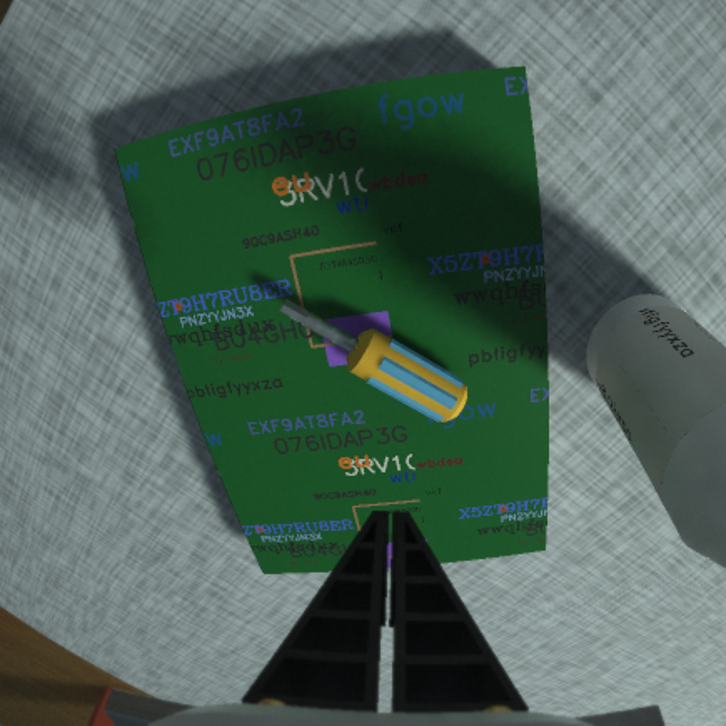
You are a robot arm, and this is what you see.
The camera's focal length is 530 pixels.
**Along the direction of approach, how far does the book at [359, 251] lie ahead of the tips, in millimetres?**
86 millimetres

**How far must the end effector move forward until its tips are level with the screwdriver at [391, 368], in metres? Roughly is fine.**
0.07 metres

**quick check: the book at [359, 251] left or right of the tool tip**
left

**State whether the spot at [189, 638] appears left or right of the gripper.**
left

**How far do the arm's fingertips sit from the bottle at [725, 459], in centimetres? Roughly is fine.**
10 centimetres

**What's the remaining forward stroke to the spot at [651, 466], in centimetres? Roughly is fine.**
3 centimetres

